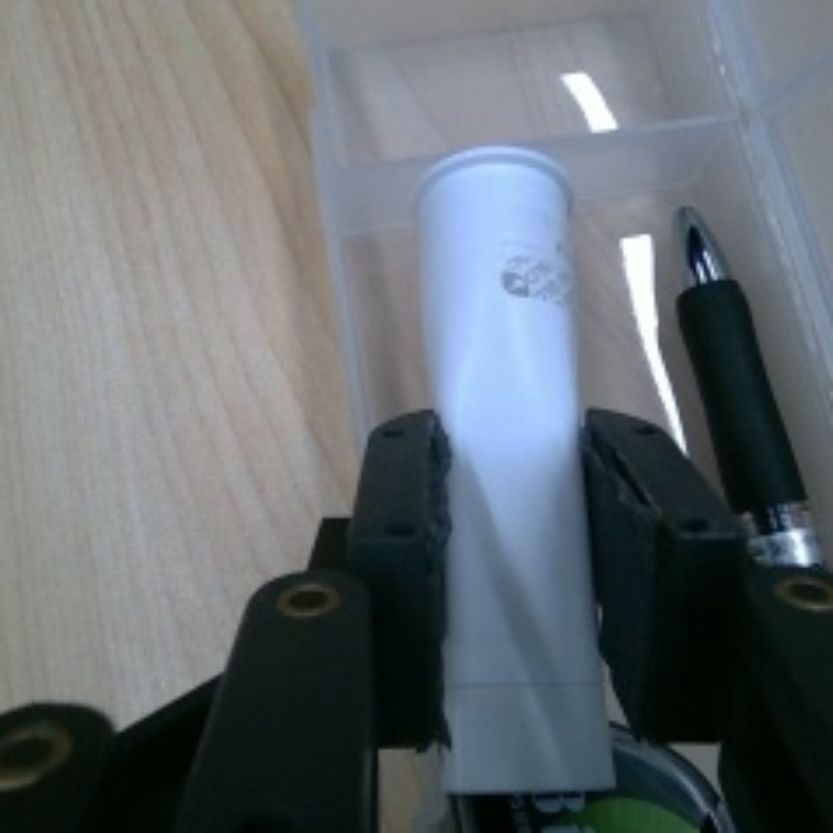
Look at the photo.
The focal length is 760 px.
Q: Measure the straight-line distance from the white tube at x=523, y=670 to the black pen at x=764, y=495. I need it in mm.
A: 59mm
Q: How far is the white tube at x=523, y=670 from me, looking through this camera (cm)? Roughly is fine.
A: 8cm
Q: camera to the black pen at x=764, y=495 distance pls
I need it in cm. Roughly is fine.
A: 12cm
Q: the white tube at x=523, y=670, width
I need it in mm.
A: 15mm
